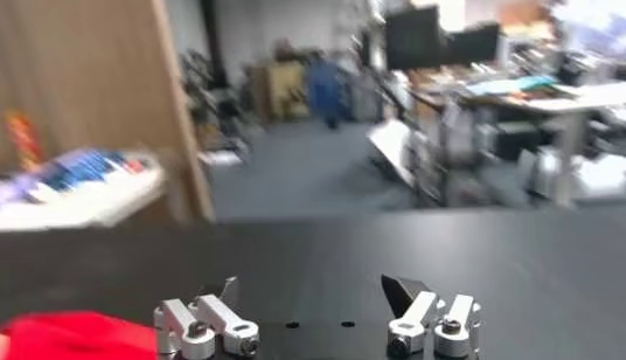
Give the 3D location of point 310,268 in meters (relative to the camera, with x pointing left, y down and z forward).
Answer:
(0.004, 0.115, 0.498)

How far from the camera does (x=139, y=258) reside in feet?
1.938

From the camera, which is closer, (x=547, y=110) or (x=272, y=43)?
(x=547, y=110)

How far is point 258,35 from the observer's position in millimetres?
6422

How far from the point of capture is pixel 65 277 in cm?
55.7

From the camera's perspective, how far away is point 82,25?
1373 millimetres

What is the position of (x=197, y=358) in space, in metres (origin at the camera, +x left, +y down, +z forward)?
(0.043, 0.067, 0.139)

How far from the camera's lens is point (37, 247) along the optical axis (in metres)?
0.701

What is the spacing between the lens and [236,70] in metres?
6.594

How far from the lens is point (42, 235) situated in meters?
0.758

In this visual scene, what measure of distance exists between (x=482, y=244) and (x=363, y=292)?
0.181 m

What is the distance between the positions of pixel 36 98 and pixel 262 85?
5.010m

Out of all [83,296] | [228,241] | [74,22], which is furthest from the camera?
[74,22]

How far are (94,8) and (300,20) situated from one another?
17.676 ft

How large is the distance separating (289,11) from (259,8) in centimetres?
47.7

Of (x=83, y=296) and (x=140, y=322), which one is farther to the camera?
(x=83, y=296)

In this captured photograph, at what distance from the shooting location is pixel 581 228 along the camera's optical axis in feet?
1.660

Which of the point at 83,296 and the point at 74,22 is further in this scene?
the point at 74,22

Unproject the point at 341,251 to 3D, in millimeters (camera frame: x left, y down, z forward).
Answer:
(-39, 99, 530)

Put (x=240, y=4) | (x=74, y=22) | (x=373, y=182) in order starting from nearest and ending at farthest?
(x=74, y=22)
(x=373, y=182)
(x=240, y=4)

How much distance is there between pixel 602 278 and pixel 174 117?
1.368 meters

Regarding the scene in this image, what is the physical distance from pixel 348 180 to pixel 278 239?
3130mm

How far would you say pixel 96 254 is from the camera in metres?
0.634
